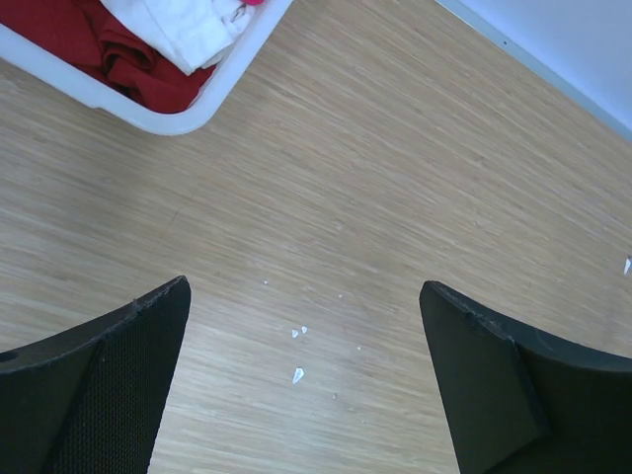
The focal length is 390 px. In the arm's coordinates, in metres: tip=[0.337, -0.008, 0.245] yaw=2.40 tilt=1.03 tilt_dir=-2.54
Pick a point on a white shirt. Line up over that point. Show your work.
White shirt: at (183, 24)
Spot straight below the gripper: (222, 285)
Gap right in the picture ≈ -0.048 m
Gap up in the picture ≈ 0.187 m
Picture right, in the arm's axes = (cos(yaw), sin(yaw)) = (cos(2.40), sin(2.40)) = (-0.737, 0.675)
Picture up, in the arm's axes = (-sin(yaw), cos(yaw)) = (-0.675, -0.737)
Move = gap right × picture right + gap up × picture up = -0.048 × (-0.737, 0.675) + 0.187 × (-0.675, -0.737) = (-0.091, -0.170) m
Target = tip + move = (0.337, -0.008) + (-0.091, -0.170) = (0.246, -0.178) m
Length of the move = √((-0.091)² + (-0.170)²) = 0.193 m
Lined up to begin with (within 0.02 m)? 0.193 ≥ 0.02, so no
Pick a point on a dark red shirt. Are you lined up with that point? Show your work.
Dark red shirt: at (90, 44)
Spot straight below the gripper: (222, 285)
Gap right in the picture ≈ -0.110 m
Gap up in the picture ≈ 0.173 m
Picture right, in the arm's axes = (cos(yaw), sin(yaw)) = (cos(2.40), sin(2.40)) = (-0.737, 0.675)
Picture up, in the arm's axes = (-sin(yaw), cos(yaw)) = (-0.675, -0.737)
Move = gap right × picture right + gap up × picture up = -0.110 × (-0.737, 0.675) + 0.173 × (-0.675, -0.737) = (-0.036, -0.202) m
Target = tip + move = (0.337, -0.008) + (-0.036, -0.202) = (0.301, -0.210) m
Length of the move = √((-0.036)² + (-0.202)²) = 0.205 m
Lined up (within 0.02 m)? 0.205 ≥ 0.02, so no
